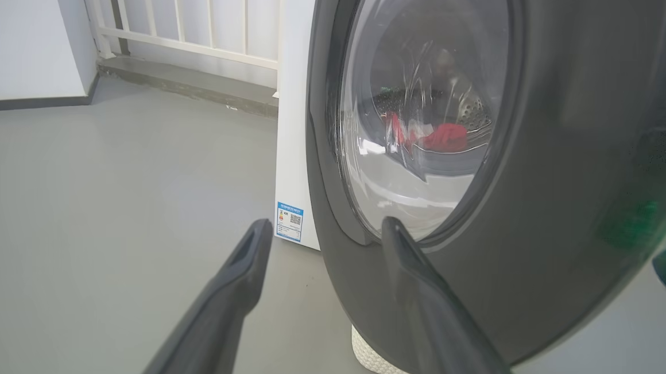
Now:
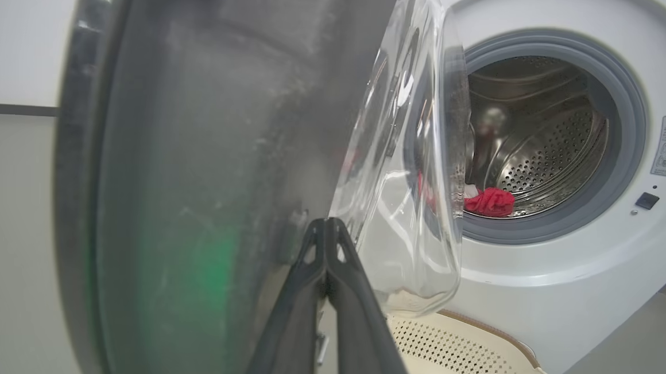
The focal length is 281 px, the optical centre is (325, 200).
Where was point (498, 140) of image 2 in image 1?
[452, 79]
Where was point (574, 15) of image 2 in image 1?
out of view
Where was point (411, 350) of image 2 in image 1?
hidden
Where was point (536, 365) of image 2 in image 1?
hidden
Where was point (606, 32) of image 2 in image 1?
out of view
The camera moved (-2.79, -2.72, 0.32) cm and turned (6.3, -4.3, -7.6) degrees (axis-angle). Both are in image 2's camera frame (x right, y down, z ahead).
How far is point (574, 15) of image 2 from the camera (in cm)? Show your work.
In image 1: out of view, so can't triangulate
Depth by eye: about 33.3 cm
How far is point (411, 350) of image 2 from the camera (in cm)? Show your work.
In image 1: hidden, so can't triangulate
Depth by eye: about 60.0 cm
